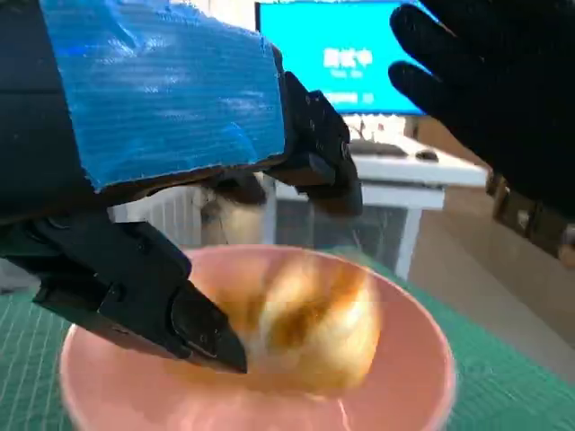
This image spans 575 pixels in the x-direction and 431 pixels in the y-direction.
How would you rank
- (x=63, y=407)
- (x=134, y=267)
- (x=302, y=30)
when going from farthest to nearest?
1. (x=302, y=30)
2. (x=63, y=407)
3. (x=134, y=267)

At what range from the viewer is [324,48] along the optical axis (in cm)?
105.0

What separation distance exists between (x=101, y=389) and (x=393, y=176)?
0.94 meters

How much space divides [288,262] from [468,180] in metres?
0.87

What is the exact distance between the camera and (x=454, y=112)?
0.646 ft

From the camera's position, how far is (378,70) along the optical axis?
41.69 inches

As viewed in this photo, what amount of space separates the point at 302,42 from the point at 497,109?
990 millimetres

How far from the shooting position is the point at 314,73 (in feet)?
3.53

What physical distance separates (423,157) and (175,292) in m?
1.10

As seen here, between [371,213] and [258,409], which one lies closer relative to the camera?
[258,409]

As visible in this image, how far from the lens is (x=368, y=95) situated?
1084 millimetres

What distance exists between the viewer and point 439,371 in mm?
175

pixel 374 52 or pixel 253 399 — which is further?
pixel 374 52

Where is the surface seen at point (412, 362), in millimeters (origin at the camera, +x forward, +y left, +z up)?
(200, -72, -83)

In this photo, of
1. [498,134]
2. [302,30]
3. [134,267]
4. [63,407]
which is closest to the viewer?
[134,267]

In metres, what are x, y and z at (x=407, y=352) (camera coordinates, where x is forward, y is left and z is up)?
(0.208, -0.072, -0.080)

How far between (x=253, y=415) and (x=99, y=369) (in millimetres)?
107

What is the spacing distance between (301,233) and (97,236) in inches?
48.10

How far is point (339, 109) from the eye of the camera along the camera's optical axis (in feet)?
3.62

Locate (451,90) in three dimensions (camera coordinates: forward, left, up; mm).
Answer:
(194, -92, 71)

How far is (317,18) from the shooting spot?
3.371 feet

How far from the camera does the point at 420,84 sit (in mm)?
206

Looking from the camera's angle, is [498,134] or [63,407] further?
[63,407]
